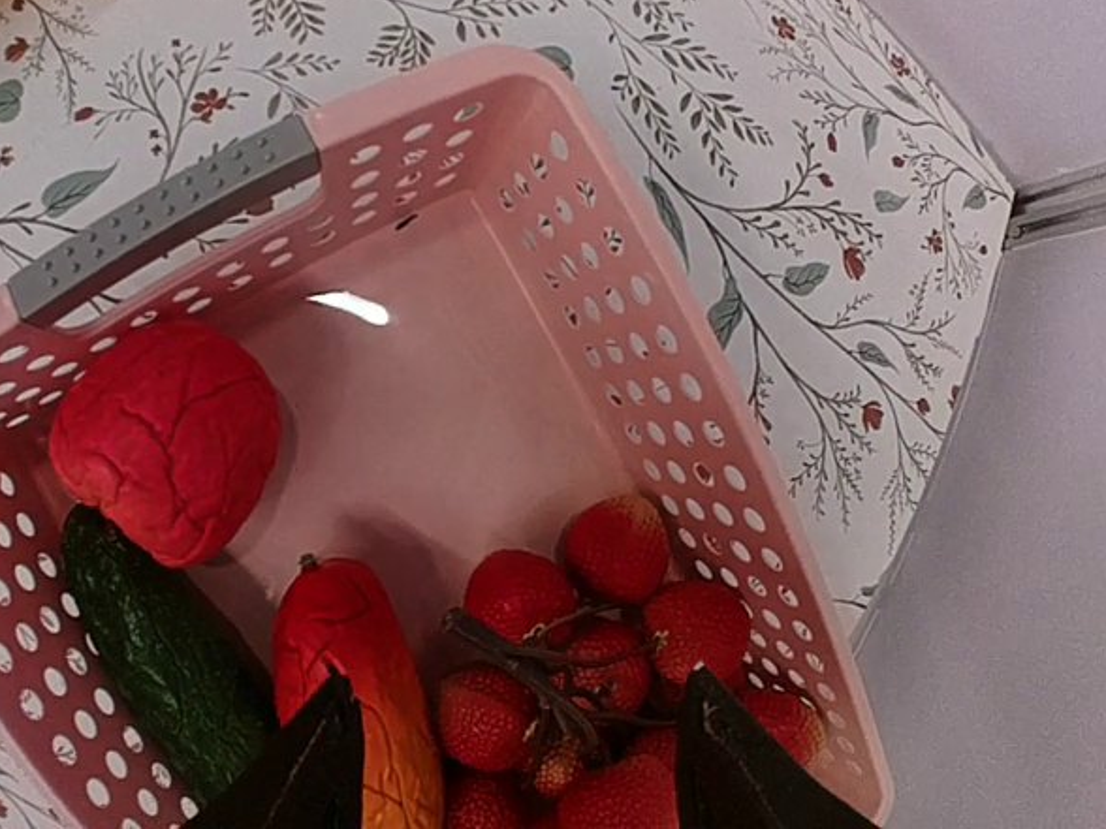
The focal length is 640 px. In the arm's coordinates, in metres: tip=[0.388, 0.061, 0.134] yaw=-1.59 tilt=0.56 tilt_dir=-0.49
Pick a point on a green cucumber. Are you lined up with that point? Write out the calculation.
Green cucumber: pixel (190, 687)
Where the gripper would land: (417, 547)
Offset right in the image: about -0.074 m
Offset up in the image: about -0.032 m
Image right, in the arm's axes = (cos(yaw), sin(yaw)) = (cos(-1.59), sin(-1.59)) = (-0.019, -1.000)
Image up, in the arm's axes = (-sin(yaw), cos(yaw)) = (1.000, -0.019)
Move = offset right * image right + offset up * image up = -0.074 * (-0.019, -1.000) + (-0.032) * (1.000, -0.019) = (-0.031, 0.075) m
Goal = tip + move = (0.388, 0.061) + (-0.031, 0.075) = (0.357, 0.136) m
Length of the move = sqrt((-0.031)^2 + 0.075^2) = 0.081 m
Lined up (within 0.02 m)? 0.081 >= 0.02, so no
